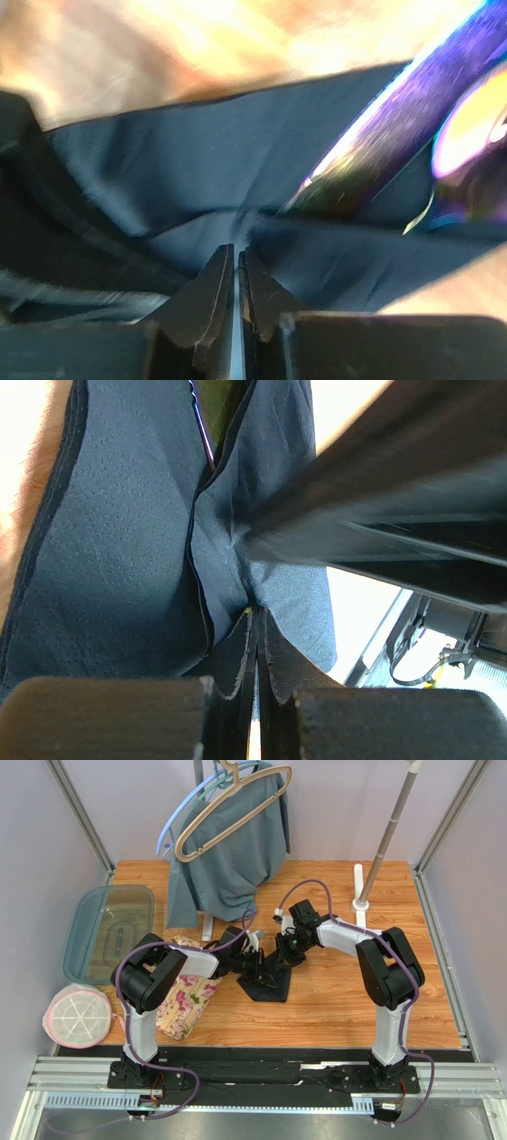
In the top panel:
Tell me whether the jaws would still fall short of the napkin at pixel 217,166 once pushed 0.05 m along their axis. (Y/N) N
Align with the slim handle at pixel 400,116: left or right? From what I can see, right.
